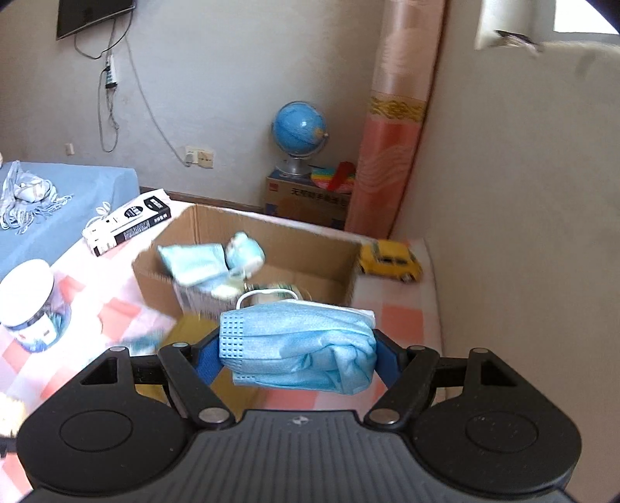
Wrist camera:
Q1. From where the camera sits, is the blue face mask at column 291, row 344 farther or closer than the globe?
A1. closer

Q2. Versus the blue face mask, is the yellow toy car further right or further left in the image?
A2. right

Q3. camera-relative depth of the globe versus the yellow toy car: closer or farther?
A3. farther

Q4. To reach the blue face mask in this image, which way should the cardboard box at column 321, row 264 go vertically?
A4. down

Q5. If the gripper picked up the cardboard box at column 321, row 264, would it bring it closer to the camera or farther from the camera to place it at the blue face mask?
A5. closer

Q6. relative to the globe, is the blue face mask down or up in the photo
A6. down

